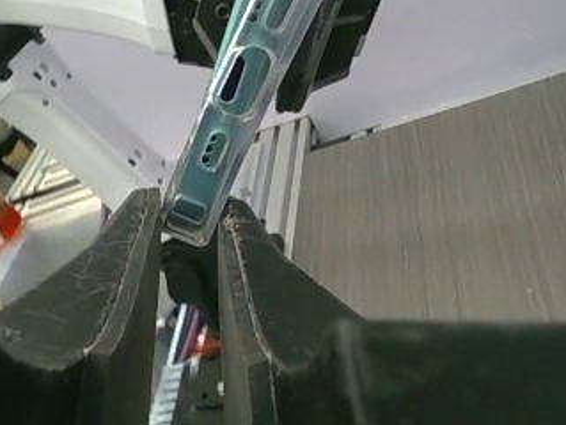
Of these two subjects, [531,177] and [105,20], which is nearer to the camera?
[105,20]

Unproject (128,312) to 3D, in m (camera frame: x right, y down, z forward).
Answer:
(-0.019, 0.012, 0.085)

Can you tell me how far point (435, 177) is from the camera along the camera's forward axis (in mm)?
716

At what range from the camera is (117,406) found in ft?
0.26

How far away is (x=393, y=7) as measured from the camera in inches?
30.81

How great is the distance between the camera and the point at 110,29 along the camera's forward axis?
41.8 cm

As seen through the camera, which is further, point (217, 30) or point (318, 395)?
point (217, 30)

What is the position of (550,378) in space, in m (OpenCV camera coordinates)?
(0.012, 0.008, 0.035)

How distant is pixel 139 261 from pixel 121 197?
47.6 cm

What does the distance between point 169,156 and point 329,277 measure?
1.249ft

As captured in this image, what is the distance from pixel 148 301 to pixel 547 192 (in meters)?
0.58

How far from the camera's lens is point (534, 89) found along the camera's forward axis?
74.1cm

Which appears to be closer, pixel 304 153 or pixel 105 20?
pixel 105 20

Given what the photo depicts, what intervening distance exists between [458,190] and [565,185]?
3.71 inches

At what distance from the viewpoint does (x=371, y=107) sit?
883mm

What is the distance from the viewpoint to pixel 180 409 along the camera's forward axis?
0.65 m

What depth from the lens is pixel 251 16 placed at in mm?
124

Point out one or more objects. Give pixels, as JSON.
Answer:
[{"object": "clear case", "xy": [240, 101]}]
